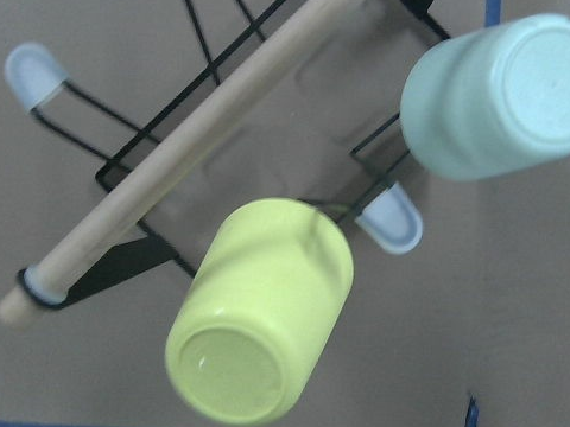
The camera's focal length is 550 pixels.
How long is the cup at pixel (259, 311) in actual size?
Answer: The length of the cup at pixel (259, 311) is about 10.5 cm.
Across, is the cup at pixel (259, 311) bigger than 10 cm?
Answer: no
